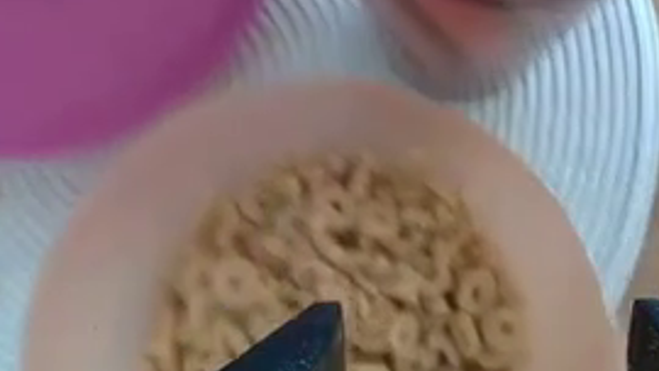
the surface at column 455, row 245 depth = 267 millimetres
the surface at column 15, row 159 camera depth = 291 millimetres
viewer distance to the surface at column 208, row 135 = 251 millimetres
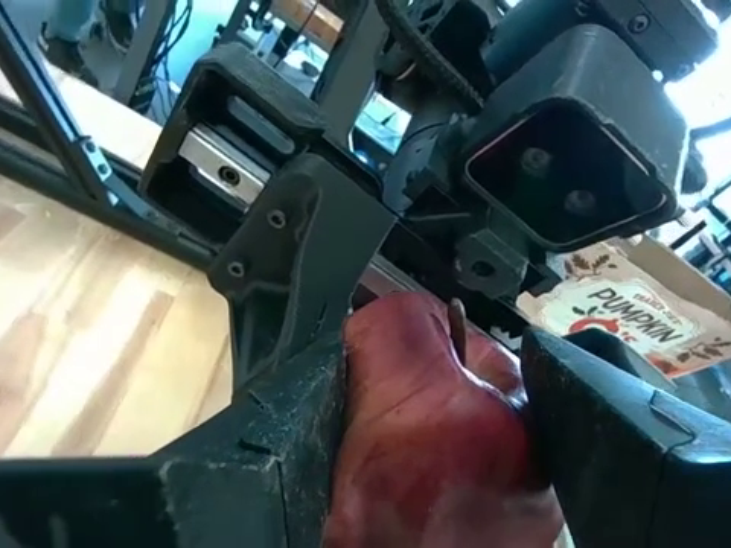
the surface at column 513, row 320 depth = 172 millimetres
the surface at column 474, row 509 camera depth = 85 millimetres
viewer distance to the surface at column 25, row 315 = 396 millimetres
